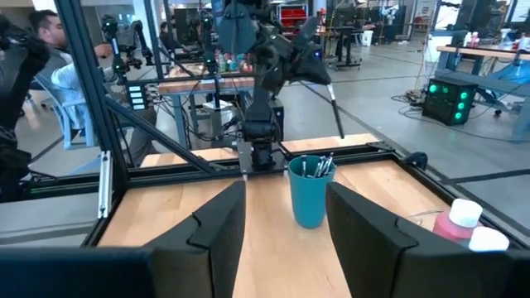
Compared with the fingertips, the teal cup at x=308, y=187 sits off to the side by 7 cm right.
Counting only the direction the gripper points, the red bottle at x=457, y=223 is ahead of the jaw tips by 17 cm.
The in-plane displacement between the gripper axis and the white cap at x=490, y=240 amounts to 21 cm right and 12 cm down.
The approach-axis offset between the TCP and the teal cup at x=308, y=187 is 32 cm.
The lateral and vertical move bringing the gripper in line with the red bottle at x=457, y=223 is 22 cm right and 14 cm down.
The gripper's remaining advance to be level with the white cap at x=490, y=240 is 12 cm.
